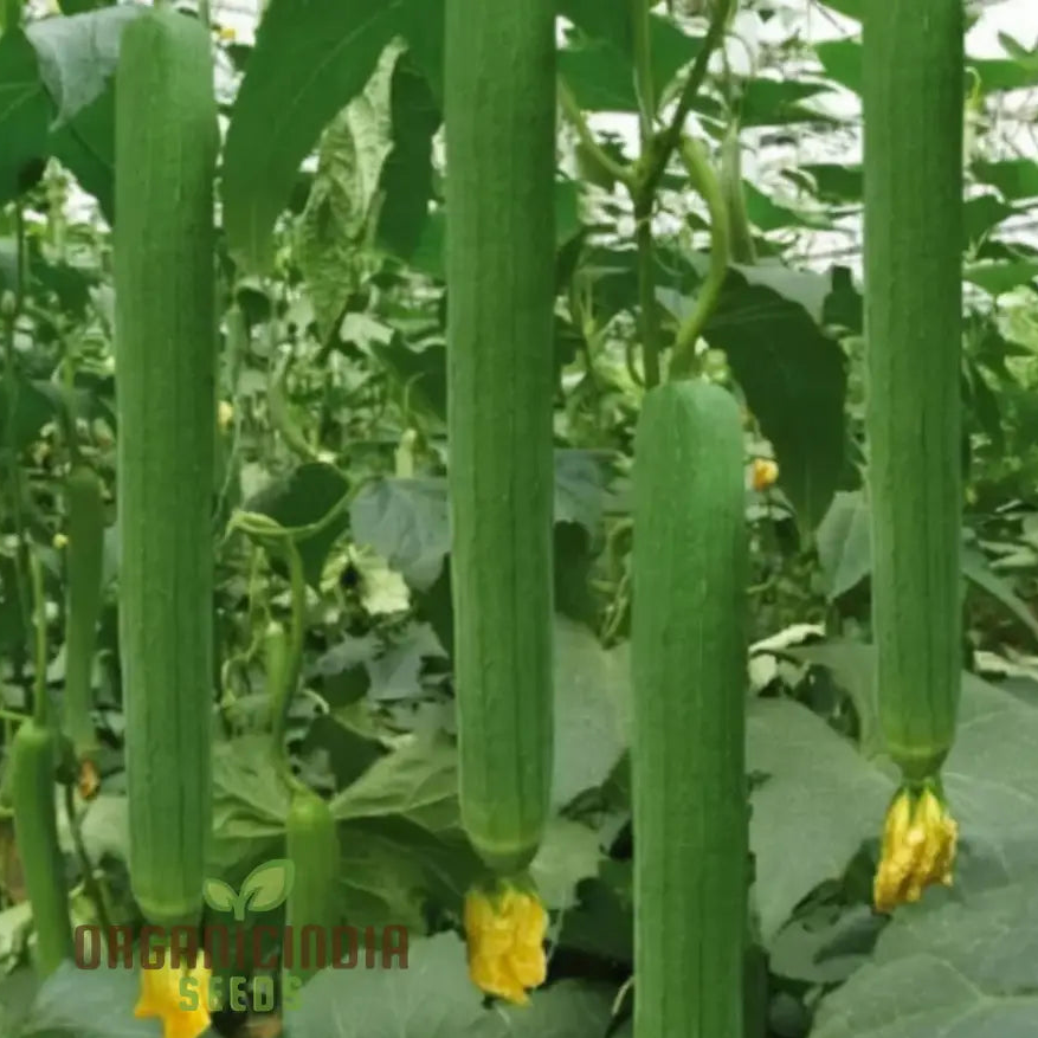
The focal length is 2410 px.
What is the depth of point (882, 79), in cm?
102.4
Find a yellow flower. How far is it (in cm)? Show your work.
Pixel: (914, 846)
Endpoints: (890, 911), (934, 782)
Apparent span = sqrt((934 - 890)^2 + (911 - 782)^2) = 136 px
True span ≈ 6.3 cm
Depth = focal length * true span / apparent span = 2410 * 6.3 / 136 = 111.6 cm
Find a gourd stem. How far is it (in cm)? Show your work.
Pixel: (714, 256)
Endpoints: (683, 376), (697, 140)
Apparent span = sqrt((697 - 683)^2 + (376 - 140)^2) = 236 px
True span ≈ 12.0 cm
Depth = focal length * true span / apparent span = 2410 * 12.0 / 236 = 122.5 cm
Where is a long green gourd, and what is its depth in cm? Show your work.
Pixel: (82, 604)
Endpoints: (79, 760), (86, 466)
Apparent span = sqrt((86 - 79)^2 + (760 - 466)^2) = 294 px
True span ≈ 21.7 cm
Depth = focal length * true span / apparent span = 2410 * 21.7 / 294 = 177.9 cm
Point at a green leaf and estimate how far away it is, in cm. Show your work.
Pixel: (345, 198)
Endpoints: (318, 335), (389, 46)
Apparent span = sqrt((389 - 318)^2 + (335 - 46)^2) = 298 px
True span ≈ 19.1 cm
Depth = focal length * true span / apparent span = 2410 * 19.1 / 298 = 154.5 cm
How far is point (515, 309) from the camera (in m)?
1.056
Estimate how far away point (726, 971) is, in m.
1.084
